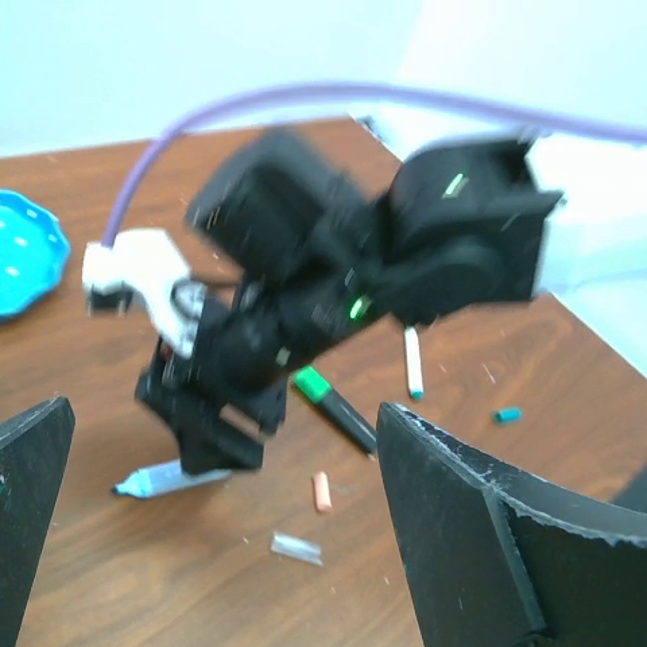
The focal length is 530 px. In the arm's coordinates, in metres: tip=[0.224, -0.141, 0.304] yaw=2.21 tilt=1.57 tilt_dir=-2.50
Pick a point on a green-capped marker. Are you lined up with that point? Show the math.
Green-capped marker: at (318, 391)
Spot straight below the gripper: (143, 638)
Error right in the picture ≈ 0.142 m
Error up in the picture ≈ 0.217 m
Picture right, in the arm's axes = (cos(yaw), sin(yaw)) = (cos(2.21), sin(2.21)) = (-0.597, 0.803)
Picture up, in the arm's axes = (-sin(yaw), cos(yaw)) = (-0.803, -0.597)
Move = error right · picture right + error up · picture up = 0.142 · (-0.597, 0.803) + 0.217 · (-0.803, -0.597) = (-0.259, -0.016) m
Target = tip + move = (0.224, -0.141) + (-0.259, -0.016) = (-0.035, -0.157) m
Distance to move = √((-0.259)² + (-0.016)²) = 0.259 m
Lined up (within 0.02 m)? 0.259 ≥ 0.02, so no
